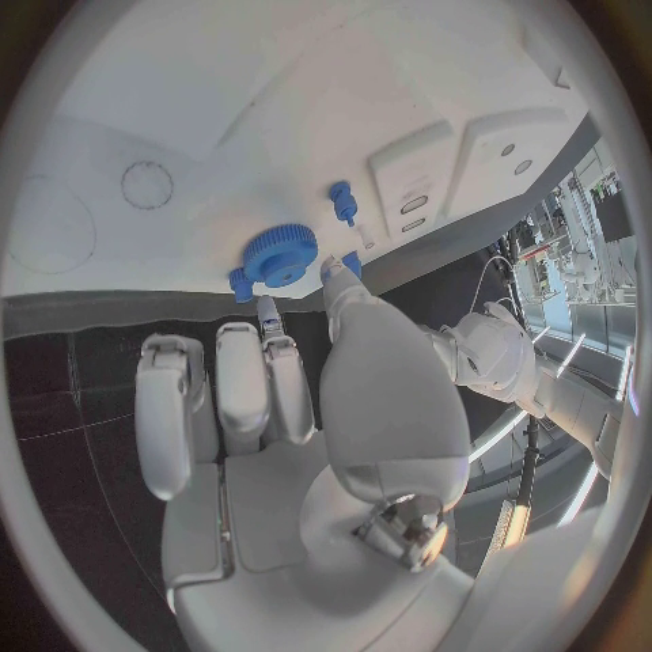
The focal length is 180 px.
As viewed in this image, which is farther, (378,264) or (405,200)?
(378,264)

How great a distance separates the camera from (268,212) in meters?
0.105

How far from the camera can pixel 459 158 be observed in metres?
0.085

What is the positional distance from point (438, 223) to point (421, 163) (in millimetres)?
127

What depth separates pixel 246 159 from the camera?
6.6 centimetres

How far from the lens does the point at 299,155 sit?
0.075m

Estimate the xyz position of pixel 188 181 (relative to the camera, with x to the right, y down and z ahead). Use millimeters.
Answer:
(-60, -52, 60)

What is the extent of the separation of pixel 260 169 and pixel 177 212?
4.8cm

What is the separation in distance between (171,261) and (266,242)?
0.071m

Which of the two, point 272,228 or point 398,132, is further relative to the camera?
point 272,228

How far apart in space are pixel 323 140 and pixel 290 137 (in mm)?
17

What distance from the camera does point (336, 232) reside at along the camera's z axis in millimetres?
159

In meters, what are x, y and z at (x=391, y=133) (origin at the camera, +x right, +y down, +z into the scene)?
(0.038, -0.080, 0.072)

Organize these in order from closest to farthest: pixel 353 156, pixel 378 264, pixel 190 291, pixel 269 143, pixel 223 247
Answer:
pixel 269 143 < pixel 353 156 < pixel 223 247 < pixel 190 291 < pixel 378 264

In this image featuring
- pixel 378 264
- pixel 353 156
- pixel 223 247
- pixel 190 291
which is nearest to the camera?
pixel 353 156

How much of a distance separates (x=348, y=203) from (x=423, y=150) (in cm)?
5.2

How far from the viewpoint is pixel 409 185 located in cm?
10.4

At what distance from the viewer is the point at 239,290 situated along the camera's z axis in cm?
14.7

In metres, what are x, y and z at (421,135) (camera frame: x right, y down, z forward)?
(0.056, -0.083, 0.071)

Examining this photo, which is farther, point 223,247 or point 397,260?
point 397,260

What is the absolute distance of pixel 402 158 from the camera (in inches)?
3.18

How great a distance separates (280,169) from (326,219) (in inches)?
2.43

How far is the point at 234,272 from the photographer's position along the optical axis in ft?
0.486
